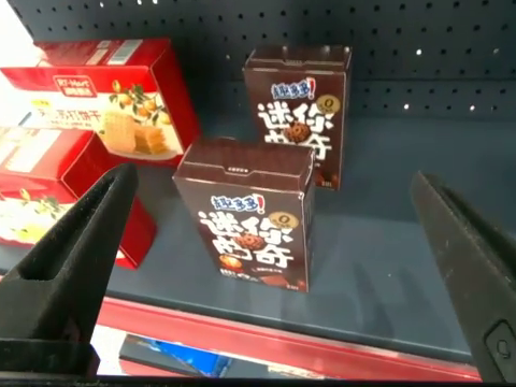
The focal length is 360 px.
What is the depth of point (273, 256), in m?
0.288
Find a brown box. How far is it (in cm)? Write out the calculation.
Position in the image: (252, 215)
Endpoints: (189, 210), (307, 218)
Size in pixels = sqrt((307 - 189)**2 + (218 - 210)**2) = 118 px
Real size ~ 8.7 cm
Depth = focal length * real size / size in pixels = 360 * 8.7 / 118 = 26.5 cm
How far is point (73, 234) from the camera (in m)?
0.092
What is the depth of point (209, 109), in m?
0.514
